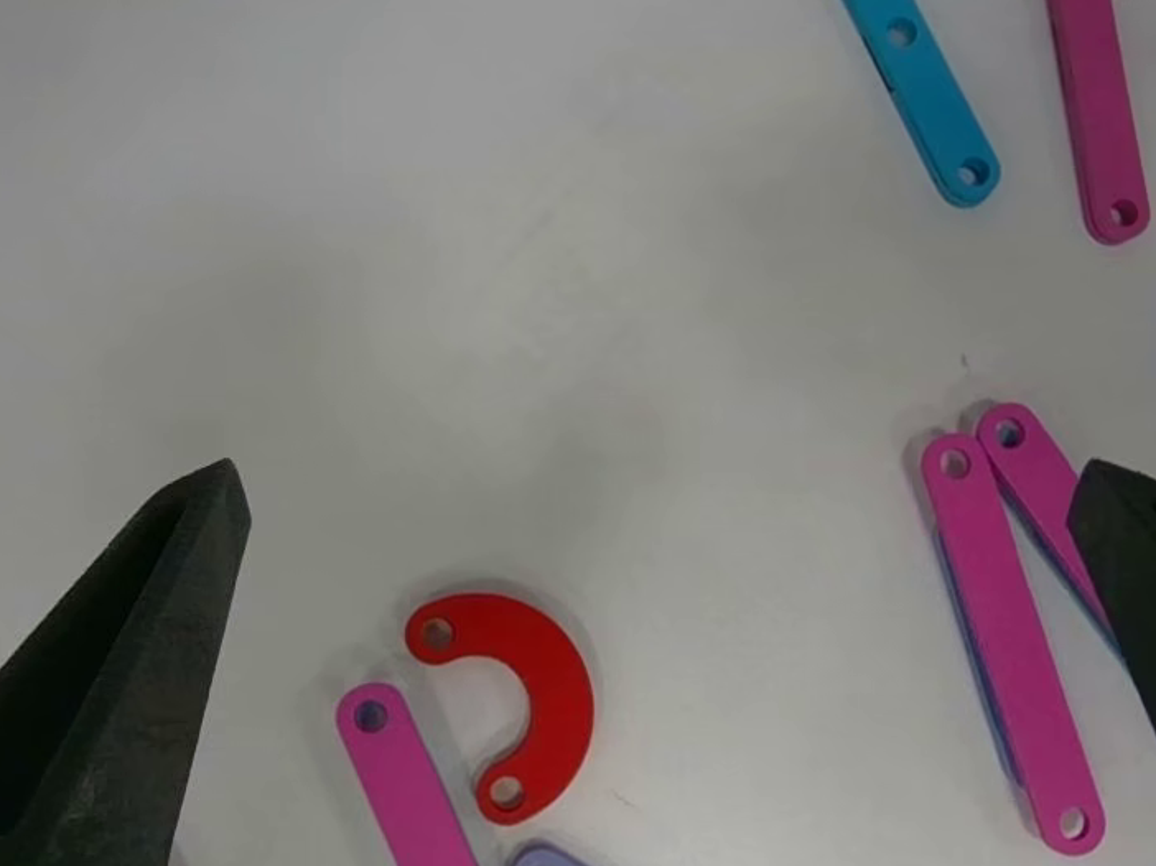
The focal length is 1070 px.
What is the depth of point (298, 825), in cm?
30.7
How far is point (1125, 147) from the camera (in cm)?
33.7
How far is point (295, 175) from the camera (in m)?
0.33
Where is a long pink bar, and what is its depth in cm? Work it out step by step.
Location: (993, 593)
Edges: (942, 437), (1077, 854)
Span in the image = sqrt((1077 - 942)^2 + (854 - 437)^2) = 438 px
Physical span ≈ 13.0 cm
Depth = focal length * physical span / span in the image = 1070 * 13.0 / 438 = 31.8 cm
